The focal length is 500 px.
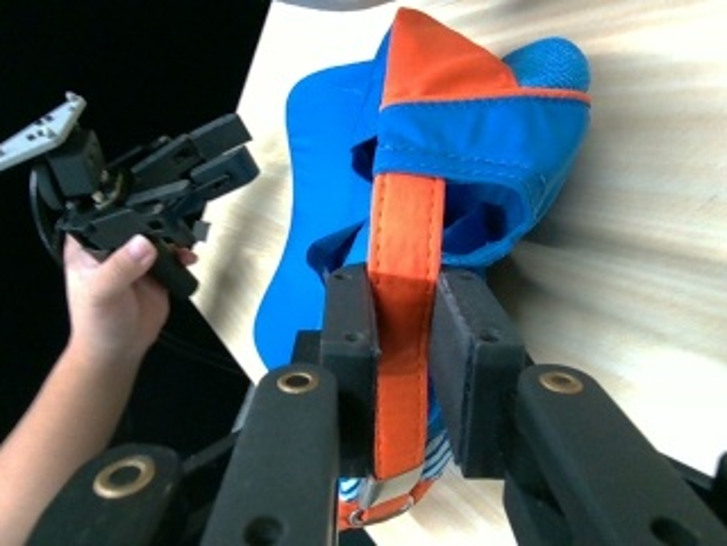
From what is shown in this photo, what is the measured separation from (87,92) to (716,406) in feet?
3.87

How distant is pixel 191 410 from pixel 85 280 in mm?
1127

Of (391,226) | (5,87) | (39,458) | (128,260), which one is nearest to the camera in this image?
(391,226)

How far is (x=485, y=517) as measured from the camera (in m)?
0.17

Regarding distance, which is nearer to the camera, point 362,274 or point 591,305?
point 362,274

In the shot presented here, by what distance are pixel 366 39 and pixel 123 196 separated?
0.19 m

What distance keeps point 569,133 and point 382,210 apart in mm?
51

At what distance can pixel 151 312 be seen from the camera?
393mm

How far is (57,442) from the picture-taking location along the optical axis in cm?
37.8

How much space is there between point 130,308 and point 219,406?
1125mm

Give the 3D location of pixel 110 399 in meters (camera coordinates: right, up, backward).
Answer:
(-0.205, -0.102, -0.396)

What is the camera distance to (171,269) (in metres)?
0.38

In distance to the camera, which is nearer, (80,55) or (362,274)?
(362,274)

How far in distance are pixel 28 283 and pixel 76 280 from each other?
0.87m

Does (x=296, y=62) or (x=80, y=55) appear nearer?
(x=296, y=62)

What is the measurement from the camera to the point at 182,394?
4.355 ft

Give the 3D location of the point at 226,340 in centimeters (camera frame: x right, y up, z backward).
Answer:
(-11.1, -5.4, -39.7)

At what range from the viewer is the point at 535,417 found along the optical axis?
64 mm

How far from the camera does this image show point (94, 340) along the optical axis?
36.6 centimetres

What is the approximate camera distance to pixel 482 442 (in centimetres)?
8.0

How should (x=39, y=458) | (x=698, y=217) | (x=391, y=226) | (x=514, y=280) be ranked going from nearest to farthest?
(x=391, y=226), (x=698, y=217), (x=514, y=280), (x=39, y=458)

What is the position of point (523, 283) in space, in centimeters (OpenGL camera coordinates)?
(5.8, -0.4, -18.0)

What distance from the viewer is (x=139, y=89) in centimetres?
106.3
